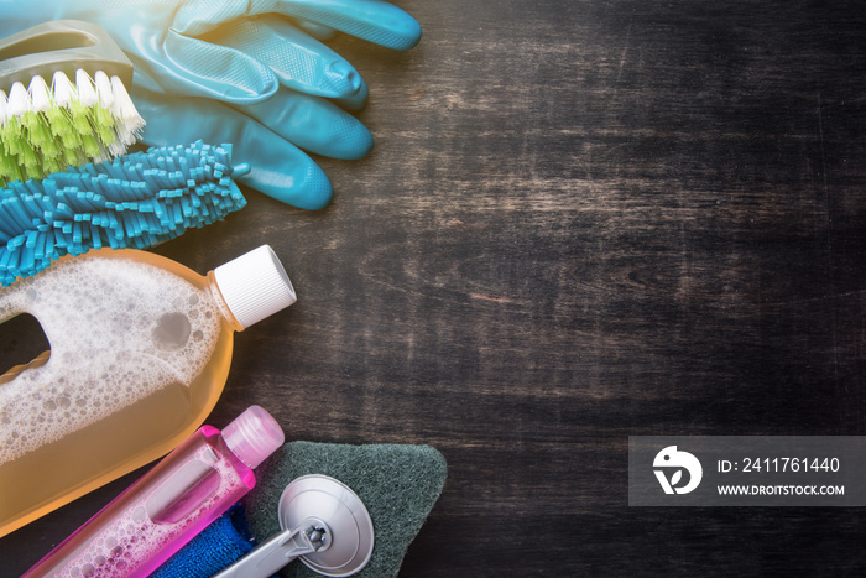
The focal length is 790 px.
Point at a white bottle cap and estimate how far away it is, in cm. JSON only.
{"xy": [255, 286], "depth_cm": 42.9}
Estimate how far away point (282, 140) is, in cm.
46.3
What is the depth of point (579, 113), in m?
0.482
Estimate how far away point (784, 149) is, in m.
0.486
